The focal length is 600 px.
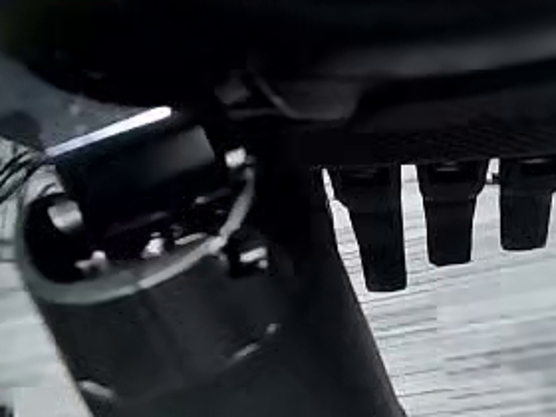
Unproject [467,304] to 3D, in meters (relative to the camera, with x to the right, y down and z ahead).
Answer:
(0.202, 0.100, 0.607)

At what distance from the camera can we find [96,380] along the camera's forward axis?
5.9 centimetres

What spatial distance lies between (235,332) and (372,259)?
0.104 meters

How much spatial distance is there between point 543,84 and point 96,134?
0.135 ft

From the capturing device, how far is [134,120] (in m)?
0.060

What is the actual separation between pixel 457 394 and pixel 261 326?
56.6cm

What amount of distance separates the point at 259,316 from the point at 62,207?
2.3cm

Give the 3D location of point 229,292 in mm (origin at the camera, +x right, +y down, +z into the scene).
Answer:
(-4, 8, 57)

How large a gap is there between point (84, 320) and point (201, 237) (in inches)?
0.51

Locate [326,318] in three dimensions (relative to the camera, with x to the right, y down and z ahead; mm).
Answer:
(5, 12, 63)

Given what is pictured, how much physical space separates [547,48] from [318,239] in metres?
0.029

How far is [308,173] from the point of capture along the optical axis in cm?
6.7

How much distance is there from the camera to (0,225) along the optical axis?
1.014 meters

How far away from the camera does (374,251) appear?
0.501ft

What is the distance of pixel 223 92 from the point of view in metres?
0.058

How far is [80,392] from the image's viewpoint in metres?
0.062

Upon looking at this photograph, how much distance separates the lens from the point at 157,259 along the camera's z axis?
5.8 cm

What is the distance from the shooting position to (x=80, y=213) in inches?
2.50
